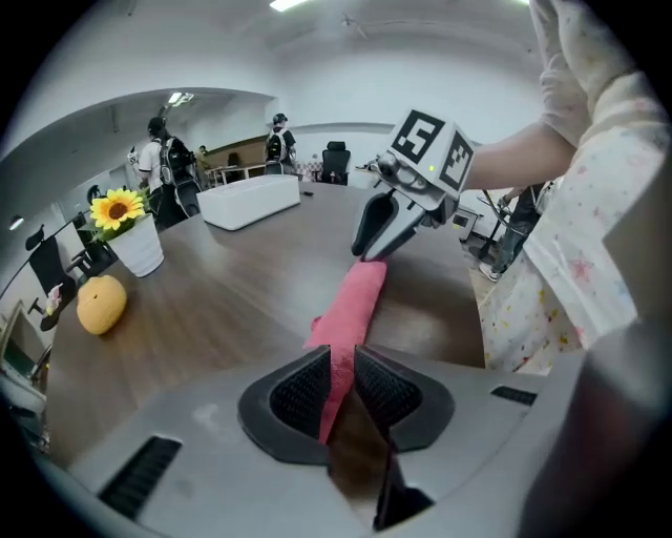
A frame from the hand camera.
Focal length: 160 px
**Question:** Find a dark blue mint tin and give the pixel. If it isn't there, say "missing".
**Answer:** missing

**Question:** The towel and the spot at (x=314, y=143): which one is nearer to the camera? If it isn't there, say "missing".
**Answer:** The towel

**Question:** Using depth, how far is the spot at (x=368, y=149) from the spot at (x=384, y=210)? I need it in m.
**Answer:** 2.813 meters

